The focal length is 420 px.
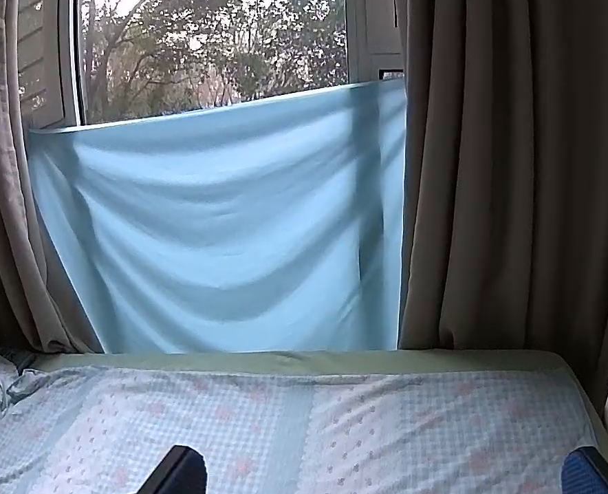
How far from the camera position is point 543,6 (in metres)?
0.60

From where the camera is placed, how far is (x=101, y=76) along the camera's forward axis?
3.628 feet

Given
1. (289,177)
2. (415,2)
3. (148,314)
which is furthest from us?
(148,314)

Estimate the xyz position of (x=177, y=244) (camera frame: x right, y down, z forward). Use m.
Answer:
(-0.355, -0.017, 1.149)

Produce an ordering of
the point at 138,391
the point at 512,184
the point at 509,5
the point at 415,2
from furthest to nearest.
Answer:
the point at 138,391, the point at 512,184, the point at 415,2, the point at 509,5

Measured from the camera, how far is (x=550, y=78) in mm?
656

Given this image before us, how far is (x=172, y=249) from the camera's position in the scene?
1156 millimetres

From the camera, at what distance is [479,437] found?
0.63 metres

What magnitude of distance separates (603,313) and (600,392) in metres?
0.22

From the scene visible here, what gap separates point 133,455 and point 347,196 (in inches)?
29.83

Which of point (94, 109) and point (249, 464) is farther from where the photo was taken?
point (94, 109)

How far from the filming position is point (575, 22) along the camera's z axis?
598 mm

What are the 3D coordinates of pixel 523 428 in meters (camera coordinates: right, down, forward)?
(0.385, 0.315, 0.623)

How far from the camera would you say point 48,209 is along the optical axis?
3.693 feet

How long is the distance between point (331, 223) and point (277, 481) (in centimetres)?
64.2

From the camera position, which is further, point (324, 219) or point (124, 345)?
point (124, 345)

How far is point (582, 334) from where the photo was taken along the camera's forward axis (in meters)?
0.82

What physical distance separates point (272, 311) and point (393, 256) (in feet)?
1.21

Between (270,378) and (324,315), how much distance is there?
32.2 centimetres

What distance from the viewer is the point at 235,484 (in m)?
0.62

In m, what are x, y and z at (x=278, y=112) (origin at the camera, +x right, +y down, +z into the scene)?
(-0.069, -0.328, 0.997)

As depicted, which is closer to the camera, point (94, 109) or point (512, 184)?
point (512, 184)

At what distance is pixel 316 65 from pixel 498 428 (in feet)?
2.98
